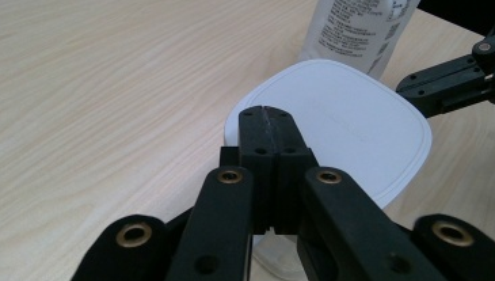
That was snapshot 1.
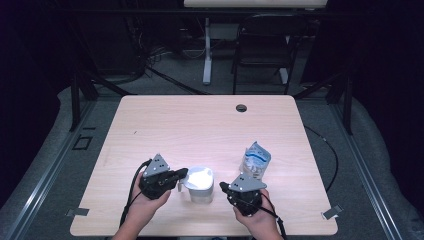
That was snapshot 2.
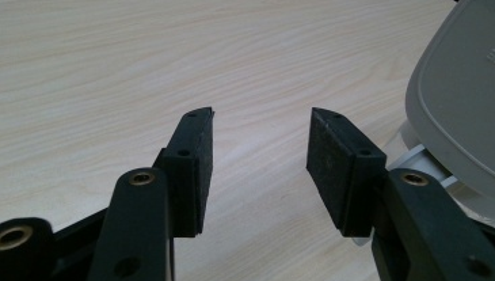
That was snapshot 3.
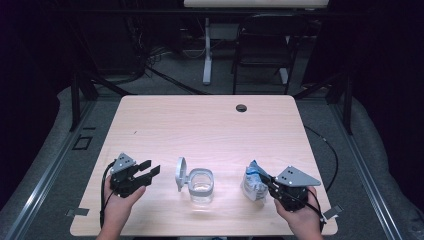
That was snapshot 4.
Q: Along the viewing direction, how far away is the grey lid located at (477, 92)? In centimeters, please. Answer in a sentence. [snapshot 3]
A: It's 11.3 cm away.
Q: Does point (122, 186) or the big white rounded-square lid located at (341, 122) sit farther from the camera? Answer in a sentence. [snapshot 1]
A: That would be point (122, 186).
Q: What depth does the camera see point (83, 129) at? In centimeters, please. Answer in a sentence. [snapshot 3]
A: I'd say 22.3 cm.
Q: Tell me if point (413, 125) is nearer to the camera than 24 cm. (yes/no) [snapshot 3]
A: yes
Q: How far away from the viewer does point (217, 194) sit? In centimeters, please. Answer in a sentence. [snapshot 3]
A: It's about 20.8 cm away.
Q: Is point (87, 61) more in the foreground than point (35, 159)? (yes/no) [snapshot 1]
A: no
